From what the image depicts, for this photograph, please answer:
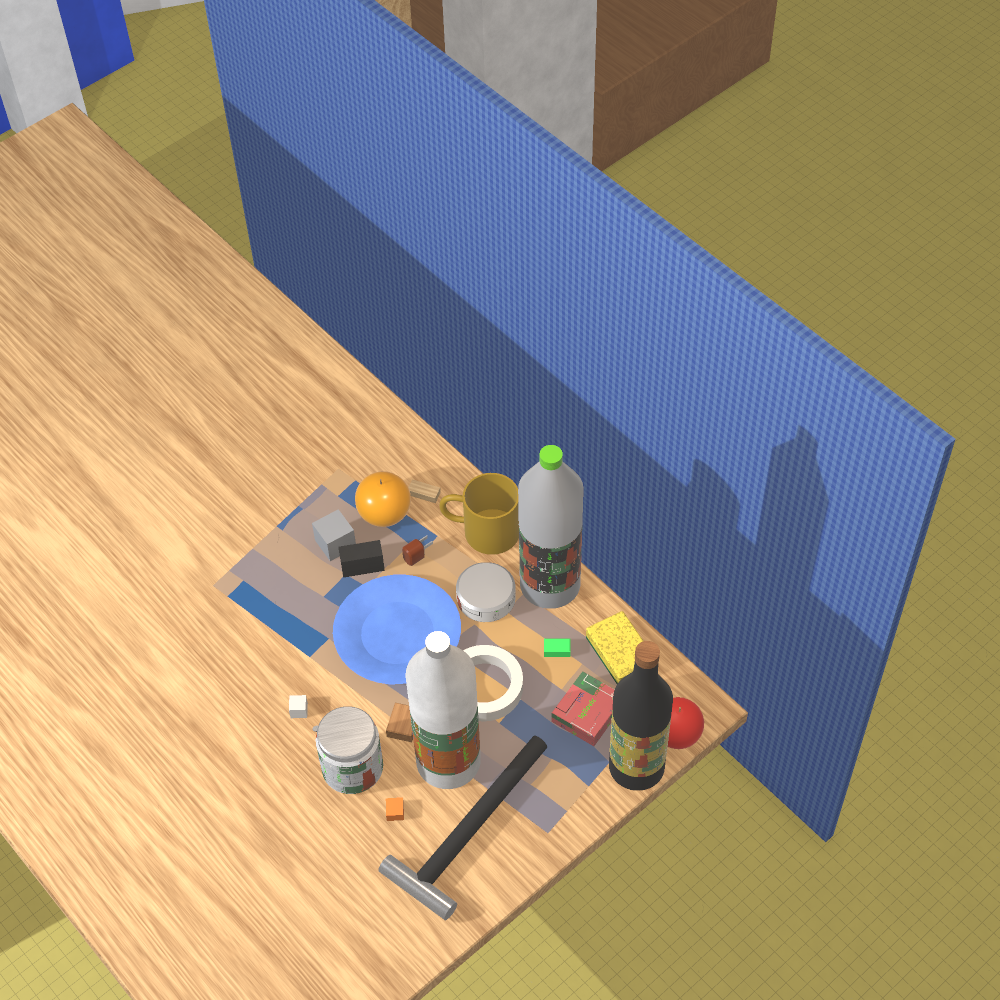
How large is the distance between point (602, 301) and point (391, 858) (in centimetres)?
94.6

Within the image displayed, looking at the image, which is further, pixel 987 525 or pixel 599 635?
pixel 987 525

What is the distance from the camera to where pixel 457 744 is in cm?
231.3

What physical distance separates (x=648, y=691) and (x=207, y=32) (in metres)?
2.947

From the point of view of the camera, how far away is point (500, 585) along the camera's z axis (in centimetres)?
255.6

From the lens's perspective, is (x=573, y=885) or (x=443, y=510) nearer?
(x=443, y=510)

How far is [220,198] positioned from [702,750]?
2315 mm

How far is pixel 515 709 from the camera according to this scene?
2478 millimetres

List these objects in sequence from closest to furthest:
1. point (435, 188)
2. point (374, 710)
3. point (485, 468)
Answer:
point (374, 710), point (435, 188), point (485, 468)

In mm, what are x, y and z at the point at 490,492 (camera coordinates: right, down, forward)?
(-14, -11, 2637)

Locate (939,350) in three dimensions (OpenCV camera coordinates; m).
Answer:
(0.970, -0.330, 3.951)

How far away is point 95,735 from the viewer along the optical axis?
246.7cm

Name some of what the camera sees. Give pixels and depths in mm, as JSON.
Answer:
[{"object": "hammer", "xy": [460, 837], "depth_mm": 2341}, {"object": "block", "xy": [298, 706], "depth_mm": 2462}]

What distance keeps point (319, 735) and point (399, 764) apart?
0.144 metres

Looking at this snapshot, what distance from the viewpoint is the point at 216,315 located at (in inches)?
114.62

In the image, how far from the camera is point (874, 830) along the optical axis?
3289 millimetres

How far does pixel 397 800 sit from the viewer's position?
2383 mm

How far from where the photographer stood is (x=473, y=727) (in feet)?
7.594
